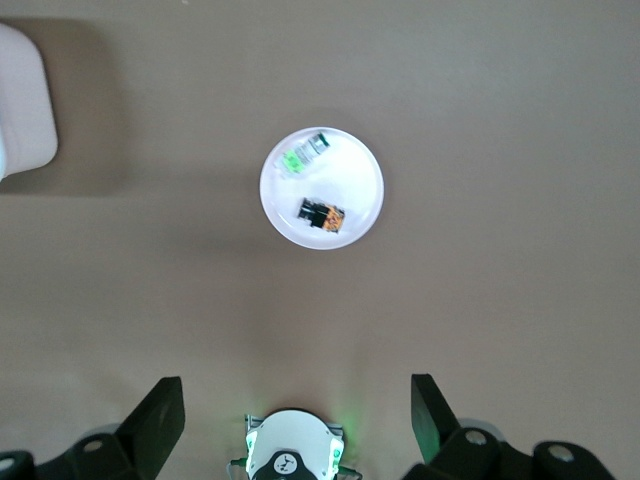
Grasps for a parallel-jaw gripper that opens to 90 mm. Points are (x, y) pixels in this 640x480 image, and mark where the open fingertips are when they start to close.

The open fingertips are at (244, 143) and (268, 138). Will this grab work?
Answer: No

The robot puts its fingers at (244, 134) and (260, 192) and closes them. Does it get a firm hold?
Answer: No

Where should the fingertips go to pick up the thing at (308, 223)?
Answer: [[315, 196], [324, 251]]

